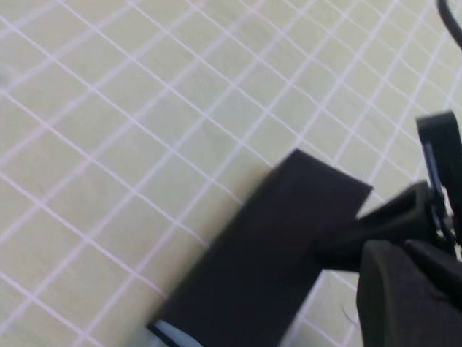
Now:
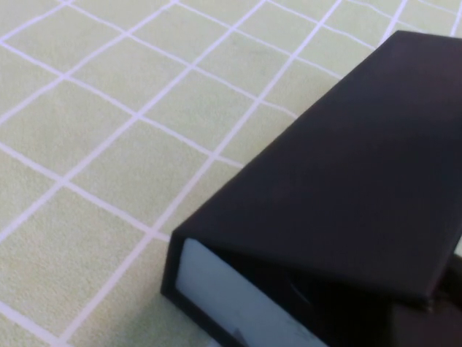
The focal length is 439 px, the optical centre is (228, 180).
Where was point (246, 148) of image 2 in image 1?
[173, 208]
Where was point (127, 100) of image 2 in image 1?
[101, 167]
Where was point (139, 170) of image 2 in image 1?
[106, 223]
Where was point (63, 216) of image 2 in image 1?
[60, 254]
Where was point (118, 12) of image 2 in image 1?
[99, 80]
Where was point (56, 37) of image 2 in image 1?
[55, 106]
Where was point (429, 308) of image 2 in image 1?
on the gripper
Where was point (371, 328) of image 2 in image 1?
on the gripper
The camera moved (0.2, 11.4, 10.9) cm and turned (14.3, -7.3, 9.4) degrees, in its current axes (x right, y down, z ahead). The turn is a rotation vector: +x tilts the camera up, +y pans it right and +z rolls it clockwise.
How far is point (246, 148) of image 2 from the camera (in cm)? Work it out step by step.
Match in image 1: (173, 208)
Lens distortion: small
Corrected for the turn = (173, 208) rotated by (-14.3, 7.3, -9.4) degrees = (243, 326)
Disparity in y = 326 − 148 = 178 px
Pixels from centre = 326 − 180 = 146 px
Depth = (focal length × move down − pixels from centre × move ahead) ÷ disparity = (439 × 11.4 − 146 × 10.9) ÷ 178 = (5004.6 − 1591.4) ÷ 178 = 3413.2 ÷ 178 = 19.2 cm
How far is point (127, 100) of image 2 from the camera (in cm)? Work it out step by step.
Match in image 1: (101, 167)
Lens distortion: small
Corrected for the turn = (101, 167) rotated by (-14.3, 7.3, -9.4) degrees = (166, 293)
Disparity in y = 293 − 100 = 193 px
Pixels from centre = 293 − 180 = 113 px
Depth = (focal length × move down − pixels from centre × move ahead) ÷ disparity = (439 × 11.4 − 113 × 10.9) ÷ 193 = (5004.6 − 1231.7) ÷ 193 = 3772.9 ÷ 193 = 19.5 cm
